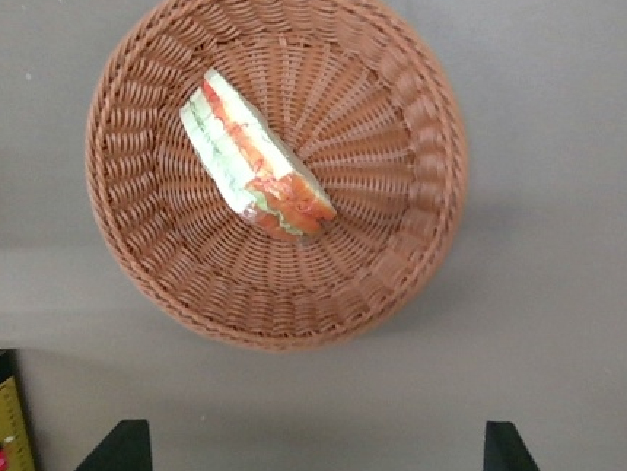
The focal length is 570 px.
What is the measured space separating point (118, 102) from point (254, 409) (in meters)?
0.303

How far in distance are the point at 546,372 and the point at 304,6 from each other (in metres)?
0.383

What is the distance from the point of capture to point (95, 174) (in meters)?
0.455

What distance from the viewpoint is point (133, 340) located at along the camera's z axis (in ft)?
1.804

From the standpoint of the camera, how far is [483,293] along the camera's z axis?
499 mm

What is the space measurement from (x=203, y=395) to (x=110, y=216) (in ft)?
0.664

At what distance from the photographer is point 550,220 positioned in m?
0.477

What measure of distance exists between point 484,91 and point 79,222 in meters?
0.374

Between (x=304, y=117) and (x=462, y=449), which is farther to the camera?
(x=462, y=449)

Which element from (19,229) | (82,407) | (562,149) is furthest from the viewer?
(82,407)

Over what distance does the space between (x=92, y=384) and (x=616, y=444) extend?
51.2 cm

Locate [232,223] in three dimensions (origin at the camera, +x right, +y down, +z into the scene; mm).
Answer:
(-68, -10, 491)

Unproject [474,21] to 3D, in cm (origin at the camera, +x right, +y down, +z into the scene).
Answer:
(13.0, -17.2, 44.8)

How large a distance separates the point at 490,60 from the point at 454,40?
34 millimetres

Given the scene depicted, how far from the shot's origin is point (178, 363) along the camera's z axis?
55.0cm

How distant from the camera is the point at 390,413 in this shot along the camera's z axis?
53.7 cm

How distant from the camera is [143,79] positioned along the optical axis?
453mm

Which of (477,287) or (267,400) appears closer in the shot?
(477,287)

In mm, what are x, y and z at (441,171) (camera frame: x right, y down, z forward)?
(100, -50, 435)

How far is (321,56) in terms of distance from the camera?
0.458 metres

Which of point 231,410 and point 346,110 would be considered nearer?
point 346,110

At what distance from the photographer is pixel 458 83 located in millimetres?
460

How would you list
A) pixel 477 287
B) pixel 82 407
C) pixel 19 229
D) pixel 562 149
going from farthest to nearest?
pixel 82 407
pixel 19 229
pixel 477 287
pixel 562 149
